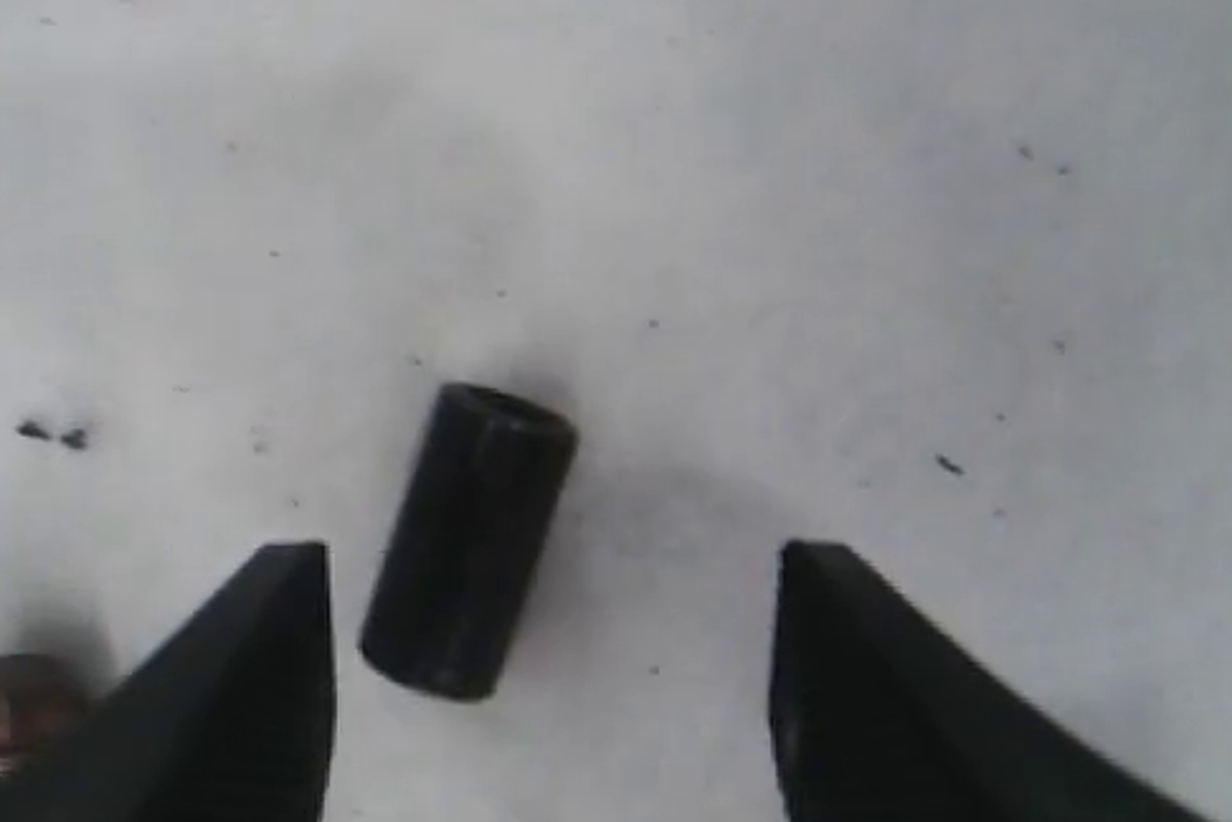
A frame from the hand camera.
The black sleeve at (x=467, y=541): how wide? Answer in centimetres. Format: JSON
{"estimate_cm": 1.7}
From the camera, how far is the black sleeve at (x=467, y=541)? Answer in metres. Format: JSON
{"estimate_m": 0.144}
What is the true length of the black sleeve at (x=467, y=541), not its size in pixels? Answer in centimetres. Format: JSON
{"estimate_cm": 3.6}
